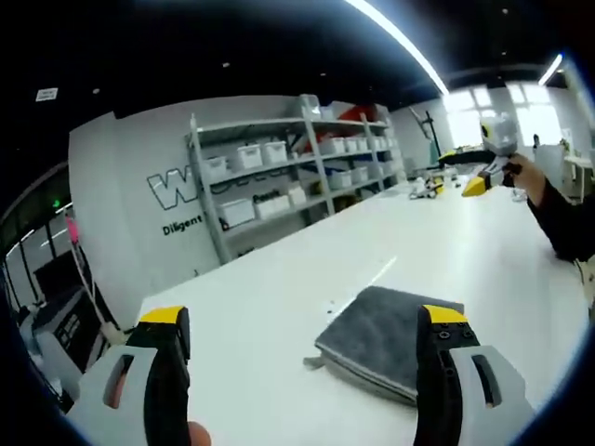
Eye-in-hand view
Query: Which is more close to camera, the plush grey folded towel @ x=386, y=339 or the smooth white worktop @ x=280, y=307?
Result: The plush grey folded towel.
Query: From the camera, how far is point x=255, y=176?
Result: 2.69 m.
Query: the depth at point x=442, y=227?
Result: 0.58 m.
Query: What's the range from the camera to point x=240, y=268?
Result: 0.75 m.
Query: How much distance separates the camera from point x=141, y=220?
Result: 1.75 m.
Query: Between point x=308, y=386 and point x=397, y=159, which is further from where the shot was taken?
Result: Point x=397, y=159.
